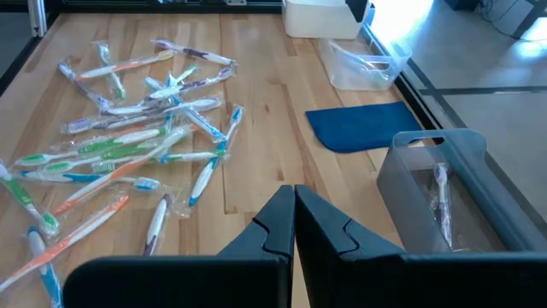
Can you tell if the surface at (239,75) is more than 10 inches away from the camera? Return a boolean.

True

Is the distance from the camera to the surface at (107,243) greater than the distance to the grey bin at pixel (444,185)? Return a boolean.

False

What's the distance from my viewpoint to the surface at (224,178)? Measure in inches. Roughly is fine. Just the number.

16

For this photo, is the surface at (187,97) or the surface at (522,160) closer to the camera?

surface at (187,97)

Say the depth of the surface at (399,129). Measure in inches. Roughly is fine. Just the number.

19

